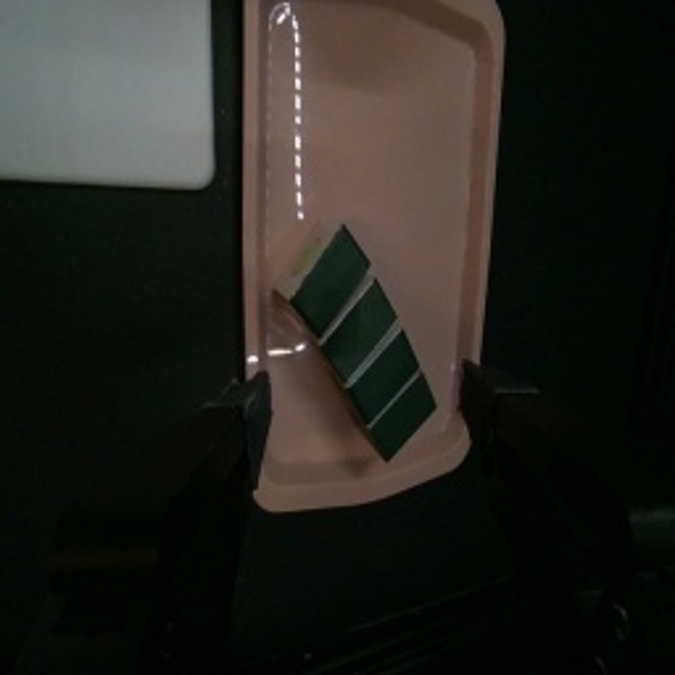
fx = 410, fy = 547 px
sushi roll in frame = yes
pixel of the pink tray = (399, 80)
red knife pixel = red knife not found
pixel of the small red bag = not in this picture
